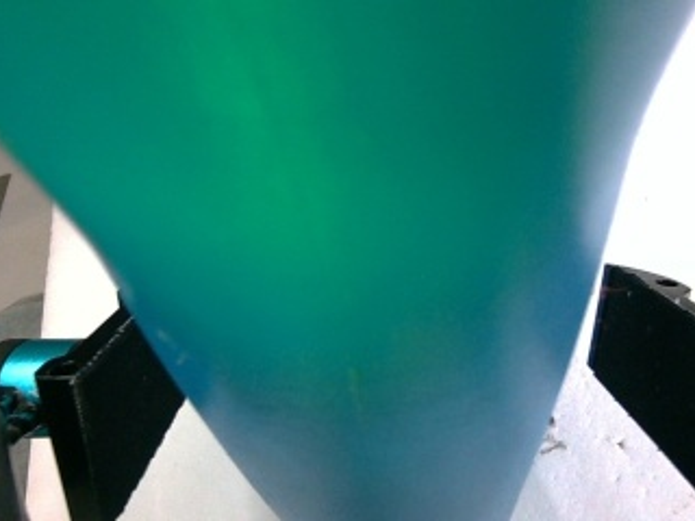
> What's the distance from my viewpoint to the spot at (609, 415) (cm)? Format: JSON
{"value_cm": 14.6}
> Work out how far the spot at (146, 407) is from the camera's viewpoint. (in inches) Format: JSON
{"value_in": 3.1}
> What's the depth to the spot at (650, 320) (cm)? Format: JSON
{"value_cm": 8.2}
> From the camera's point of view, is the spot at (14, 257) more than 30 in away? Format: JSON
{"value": true}
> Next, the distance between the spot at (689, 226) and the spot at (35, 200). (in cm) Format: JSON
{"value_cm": 181.2}
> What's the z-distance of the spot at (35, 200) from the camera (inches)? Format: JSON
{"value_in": 61.2}
